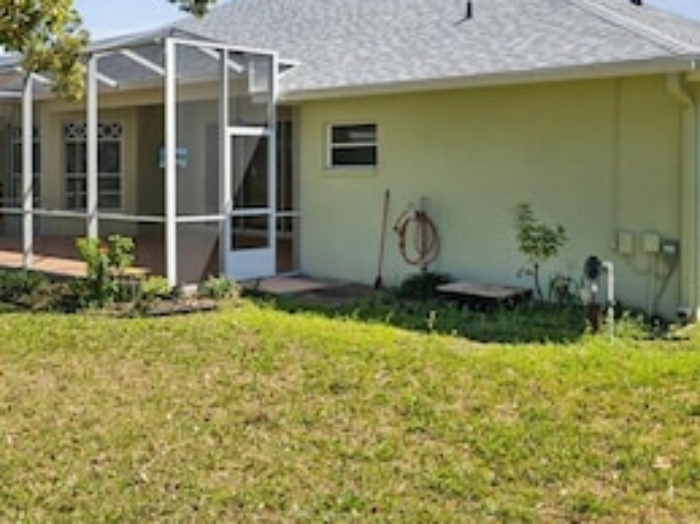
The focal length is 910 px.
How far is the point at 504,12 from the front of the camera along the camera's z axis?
13127mm

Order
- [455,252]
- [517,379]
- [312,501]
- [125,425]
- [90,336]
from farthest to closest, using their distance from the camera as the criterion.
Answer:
[455,252], [90,336], [517,379], [125,425], [312,501]

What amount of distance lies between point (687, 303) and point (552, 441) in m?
5.15

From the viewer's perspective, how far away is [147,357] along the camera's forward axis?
27.9 ft

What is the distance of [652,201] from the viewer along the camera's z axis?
10983 millimetres

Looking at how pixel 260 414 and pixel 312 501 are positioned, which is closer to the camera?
pixel 312 501

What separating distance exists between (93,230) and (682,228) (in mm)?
7264

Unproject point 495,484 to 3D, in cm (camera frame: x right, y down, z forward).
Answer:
(80, 126, 564)

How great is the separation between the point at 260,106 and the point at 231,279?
9.37 ft

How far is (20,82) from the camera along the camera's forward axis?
606 inches

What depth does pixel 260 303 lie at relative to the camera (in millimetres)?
11479

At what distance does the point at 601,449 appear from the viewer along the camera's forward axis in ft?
20.6

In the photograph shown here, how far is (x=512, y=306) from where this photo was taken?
11.3m

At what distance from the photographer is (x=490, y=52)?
11.8 metres

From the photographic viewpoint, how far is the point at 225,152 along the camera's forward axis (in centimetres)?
1244

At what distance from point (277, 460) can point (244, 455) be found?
23 centimetres

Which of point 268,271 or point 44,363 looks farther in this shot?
point 268,271

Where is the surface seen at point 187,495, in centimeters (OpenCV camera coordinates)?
(-95, 132, 528)

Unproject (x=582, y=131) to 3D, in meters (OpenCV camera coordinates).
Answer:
(2.69, -1.59, 11.31)

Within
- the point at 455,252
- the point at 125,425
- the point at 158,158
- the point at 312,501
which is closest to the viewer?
the point at 312,501

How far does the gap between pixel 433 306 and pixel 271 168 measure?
352 cm

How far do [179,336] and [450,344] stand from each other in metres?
2.69
